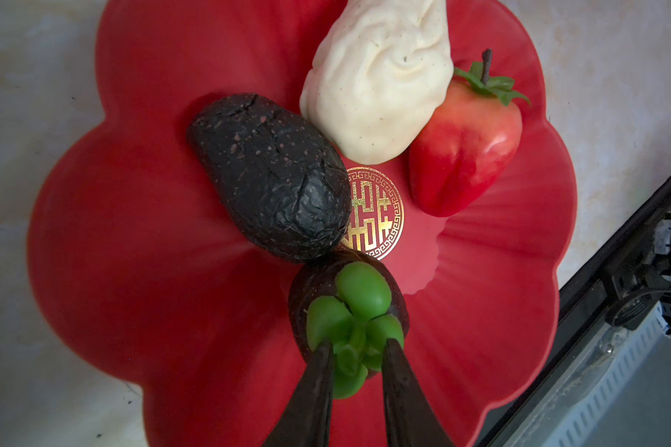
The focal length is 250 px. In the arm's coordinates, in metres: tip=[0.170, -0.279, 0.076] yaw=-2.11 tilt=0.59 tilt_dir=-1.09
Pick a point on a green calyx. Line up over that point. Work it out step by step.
Green calyx: at (348, 318)
Going straight down, the gripper lands at: (354, 356)
Offset right in the picture ≈ -0.002 m
Offset up in the picture ≈ 0.013 m
Picture right, in the arm's axes = (cos(yaw), sin(yaw)) = (cos(-2.11), sin(-2.11)) = (-0.513, -0.858)
Picture up, in the arm's axes = (-sin(yaw), cos(yaw)) = (0.858, -0.513)
Move = offset right × picture right + offset up × picture up = -0.002 × (-0.513, -0.858) + 0.013 × (0.858, -0.513) = (0.012, -0.005) m
Target = tip + move = (0.170, -0.279) + (0.012, -0.005) = (0.182, -0.284) m
Distance to move = √(0.012² + (-0.005)²) = 0.013 m
Already lined up (within 0.02 m)? 0.013 < 0.02, so yes
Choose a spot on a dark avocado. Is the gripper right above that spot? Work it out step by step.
Dark avocado: at (275, 169)
Going straight down, the gripper lands at: (354, 356)
Offset right in the picture ≈ -0.028 m
Offset up in the picture ≈ 0.067 m
Picture right, in the arm's axes = (cos(yaw), sin(yaw)) = (cos(-2.11), sin(-2.11)) = (-0.513, -0.858)
Picture up, in the arm's axes = (-sin(yaw), cos(yaw)) = (0.858, -0.513)
Move = offset right × picture right + offset up × picture up = -0.028 × (-0.513, -0.858) + 0.067 × (0.858, -0.513) = (0.072, -0.010) m
Target = tip + move = (0.170, -0.279) + (0.072, -0.010) = (0.242, -0.289) m
Distance to move = √(0.072² + (-0.010)²) = 0.073 m
Lined up (within 0.02 m)? 0.073 ≥ 0.02, so no
